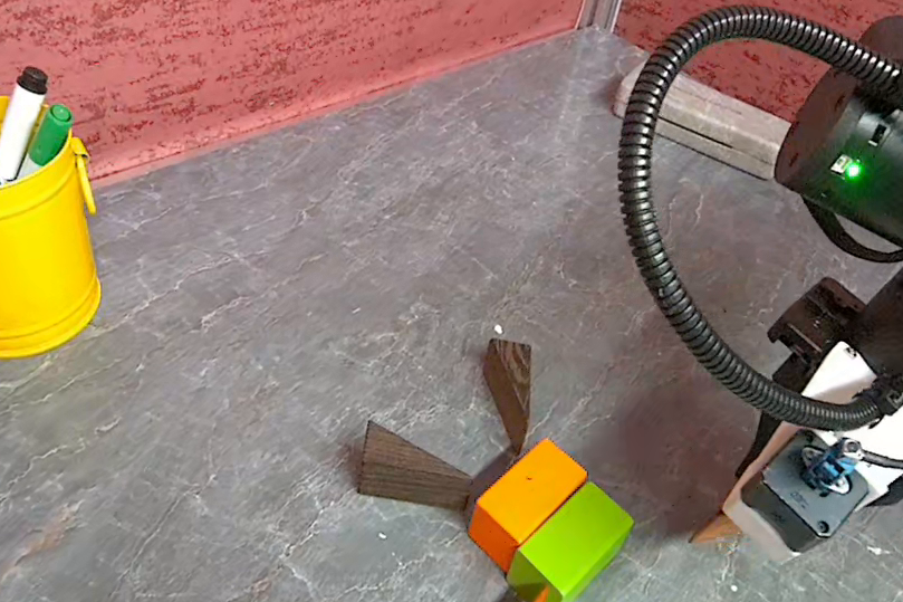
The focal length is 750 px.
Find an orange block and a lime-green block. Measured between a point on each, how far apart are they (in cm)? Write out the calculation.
Orange block: at (527, 495), depth ≈ 39.1 cm
Lime-green block: at (572, 546), depth ≈ 37.3 cm
Difference in the image plane ≈ 2.7 cm
Depth difference = 39.1 - 37.3 = 1.8 cm
Total distance = sqrt(difference in the image plane^2 + depth difference^2) = sqrt(2.7^2 + 1.8^2) = 3.2 cm
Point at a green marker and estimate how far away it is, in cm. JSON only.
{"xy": [50, 137], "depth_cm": 42.2}
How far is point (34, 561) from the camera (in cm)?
36.7
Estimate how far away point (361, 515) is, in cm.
40.6
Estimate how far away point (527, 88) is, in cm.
77.5
